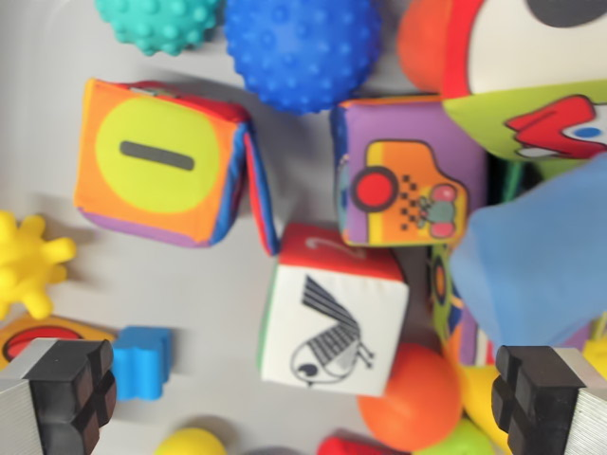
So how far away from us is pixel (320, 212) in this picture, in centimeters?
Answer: 34 cm
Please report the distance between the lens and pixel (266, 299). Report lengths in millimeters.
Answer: 328 mm
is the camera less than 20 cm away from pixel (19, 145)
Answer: no
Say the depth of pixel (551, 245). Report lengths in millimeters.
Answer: 210 mm
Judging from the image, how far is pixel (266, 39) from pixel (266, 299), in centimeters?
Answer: 17 cm
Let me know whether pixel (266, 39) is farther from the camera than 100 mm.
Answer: yes
